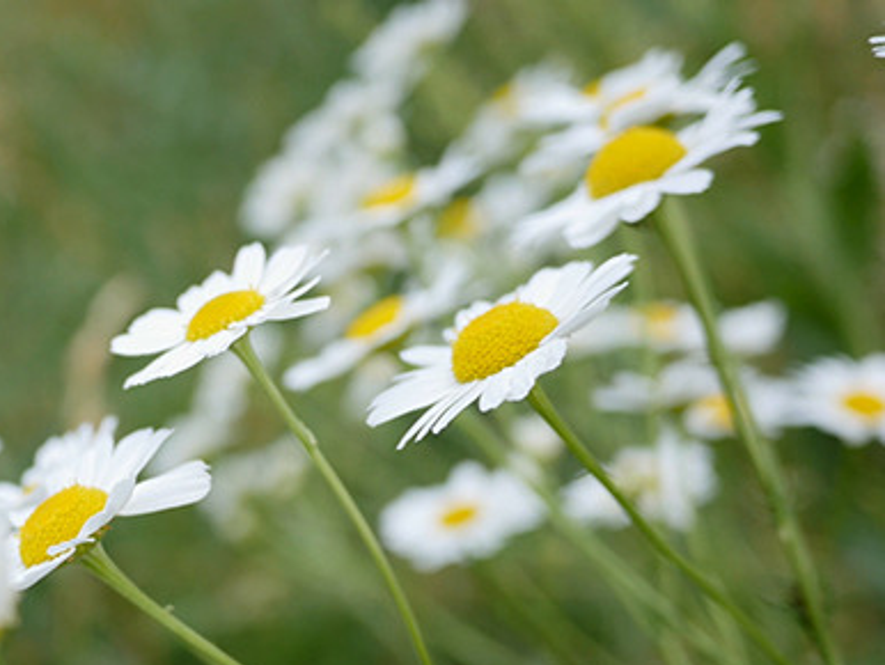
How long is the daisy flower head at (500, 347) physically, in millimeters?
About 37 millimeters
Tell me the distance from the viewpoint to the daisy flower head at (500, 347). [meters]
About 0.219 meters
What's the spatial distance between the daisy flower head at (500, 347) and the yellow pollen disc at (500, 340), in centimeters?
About 0.1 centimeters
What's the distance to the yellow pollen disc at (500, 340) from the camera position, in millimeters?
About 220 millimeters
